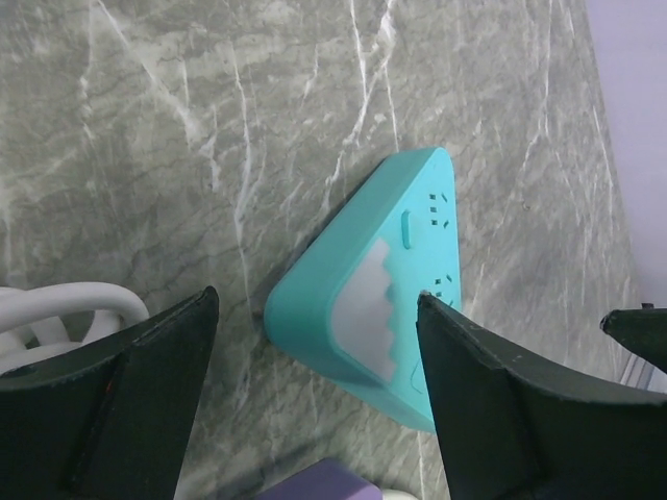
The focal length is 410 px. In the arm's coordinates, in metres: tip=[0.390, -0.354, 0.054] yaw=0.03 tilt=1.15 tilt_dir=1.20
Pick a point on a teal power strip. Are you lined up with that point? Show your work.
Teal power strip: at (341, 313)
Spot straight below the gripper: (315, 301)
Error right in the picture ≈ 0.002 m
Error up in the picture ≈ -0.004 m
Picture right, in the arm's axes = (cos(yaw), sin(yaw)) = (cos(0.03), sin(0.03)) = (1.000, 0.030)
Picture up, in the arm's axes = (-sin(yaw), cos(yaw)) = (-0.030, 1.000)
Move = error right × picture right + error up × picture up = 0.002 × (1.000, 0.030) + (-0.004) × (-0.030, 1.000) = (0.002, -0.004) m
New position = tip + move = (0.390, -0.354) + (0.002, -0.004) = (0.392, -0.358) m
Length of the move = √(0.002² + (-0.004)²) = 0.004 m
Lined up (within 0.02 m)? 0.004 < 0.02, so yes
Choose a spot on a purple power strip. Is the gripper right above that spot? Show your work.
Purple power strip: at (325, 479)
Spot straight below the gripper: (315, 301)
Error right in the picture ≈ 0.028 m
Error up in the picture ≈ -0.079 m
Picture right, in the arm's axes = (cos(yaw), sin(yaw)) = (cos(0.03), sin(0.03)) = (1.000, 0.030)
Picture up, in the arm's axes = (-sin(yaw), cos(yaw)) = (-0.030, 1.000)
Move = error right × picture right + error up × picture up = 0.028 × (1.000, 0.030) + (-0.079) × (-0.030, 1.000) = (0.030, -0.078) m
New position = tip + move = (0.390, -0.354) + (0.030, -0.078) = (0.420, -0.432) m
Length of the move = √(0.030² + (-0.078)²) = 0.084 m
Lined up (within 0.02 m)? 0.084 ≥ 0.02, so no
